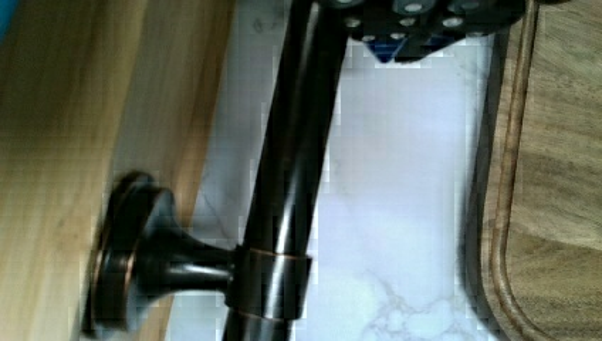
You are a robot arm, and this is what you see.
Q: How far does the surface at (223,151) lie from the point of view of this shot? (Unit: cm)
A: 25.0cm
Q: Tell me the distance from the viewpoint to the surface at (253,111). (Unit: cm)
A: 25.3cm
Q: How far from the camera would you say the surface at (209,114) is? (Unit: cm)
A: 24.4cm
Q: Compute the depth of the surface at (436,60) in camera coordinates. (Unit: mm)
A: 260mm
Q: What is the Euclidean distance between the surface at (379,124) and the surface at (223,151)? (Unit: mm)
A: 91mm
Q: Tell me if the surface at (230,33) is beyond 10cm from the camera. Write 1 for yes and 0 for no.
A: 1
